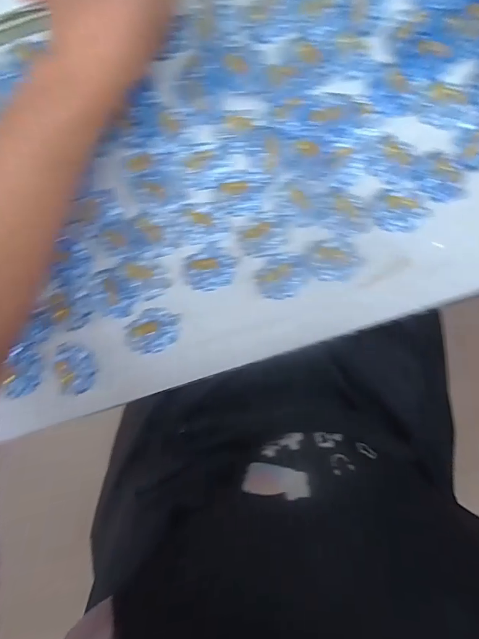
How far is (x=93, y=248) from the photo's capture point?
0.298 m

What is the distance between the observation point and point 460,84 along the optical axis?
233 millimetres

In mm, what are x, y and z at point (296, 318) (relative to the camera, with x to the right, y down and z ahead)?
(43, -2, 284)

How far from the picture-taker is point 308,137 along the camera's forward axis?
25.4 centimetres

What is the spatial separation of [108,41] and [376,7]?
179 millimetres

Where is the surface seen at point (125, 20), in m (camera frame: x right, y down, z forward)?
(-0.066, -0.173, 0.213)

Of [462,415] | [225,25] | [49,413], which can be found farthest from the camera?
[462,415]

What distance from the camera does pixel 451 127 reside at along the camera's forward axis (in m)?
0.243

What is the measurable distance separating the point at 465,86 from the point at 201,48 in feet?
0.610

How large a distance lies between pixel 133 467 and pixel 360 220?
297mm

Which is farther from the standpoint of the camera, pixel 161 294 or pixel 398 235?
pixel 161 294

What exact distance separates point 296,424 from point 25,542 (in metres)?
0.246

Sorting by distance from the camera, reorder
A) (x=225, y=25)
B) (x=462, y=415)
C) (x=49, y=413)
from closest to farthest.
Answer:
(x=225, y=25) < (x=49, y=413) < (x=462, y=415)

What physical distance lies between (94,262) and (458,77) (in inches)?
11.49

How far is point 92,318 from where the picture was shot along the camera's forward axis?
30.9 centimetres

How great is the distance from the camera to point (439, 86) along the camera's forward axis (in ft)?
0.770

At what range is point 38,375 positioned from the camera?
328 millimetres

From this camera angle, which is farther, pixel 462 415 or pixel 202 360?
pixel 462 415

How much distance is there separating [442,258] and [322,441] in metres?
0.159

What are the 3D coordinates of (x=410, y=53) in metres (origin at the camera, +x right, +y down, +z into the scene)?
(0.117, -0.183, 0.234)

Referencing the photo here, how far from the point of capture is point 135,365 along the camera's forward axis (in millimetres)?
310

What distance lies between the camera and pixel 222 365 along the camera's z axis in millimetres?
303
